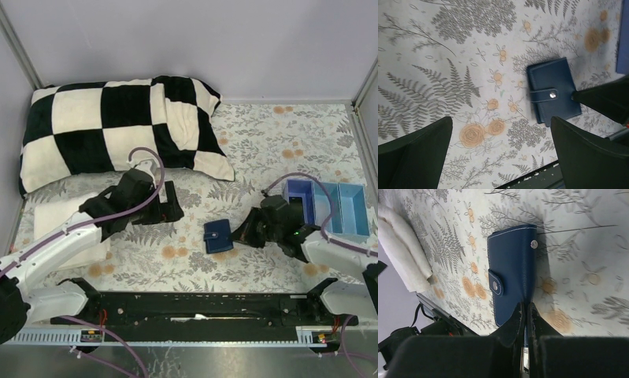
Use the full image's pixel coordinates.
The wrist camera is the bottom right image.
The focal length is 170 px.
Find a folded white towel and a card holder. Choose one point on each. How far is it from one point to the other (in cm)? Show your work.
Folded white towel: pixel (397, 244), depth ≈ 38.0 cm
Card holder: pixel (511, 267), depth ≈ 15.6 cm
Difference in the image plane ≈ 29.1 cm
Depth difference = 38.0 - 15.6 = 22.4 cm
Distance = sqrt(difference in the image plane^2 + depth difference^2) = sqrt(29.1^2 + 22.4^2) = 36.7 cm
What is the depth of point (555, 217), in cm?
13.4
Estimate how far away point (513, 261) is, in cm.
15.2
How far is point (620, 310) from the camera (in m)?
0.126
